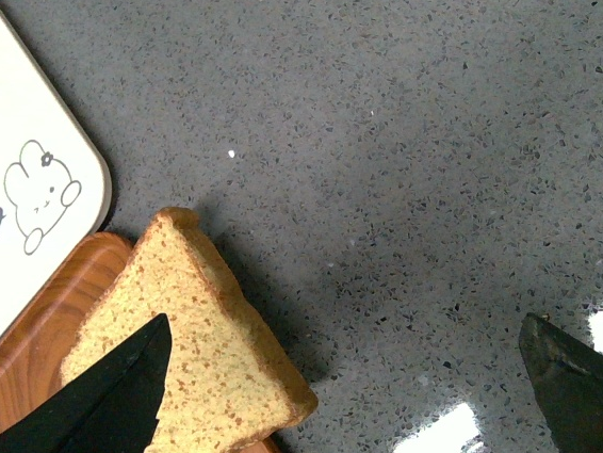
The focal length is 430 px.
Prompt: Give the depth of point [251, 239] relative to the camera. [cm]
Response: Approximately 22.8 centimetres.

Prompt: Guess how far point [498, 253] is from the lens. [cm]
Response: Approximately 18.0 centimetres.

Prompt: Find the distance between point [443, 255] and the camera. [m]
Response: Approximately 0.189 metres.

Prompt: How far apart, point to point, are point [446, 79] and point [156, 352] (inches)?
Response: Approximately 6.8 inches.

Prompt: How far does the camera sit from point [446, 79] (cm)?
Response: Approximately 19.7 centimetres.

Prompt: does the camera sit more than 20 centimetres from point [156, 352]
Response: No.

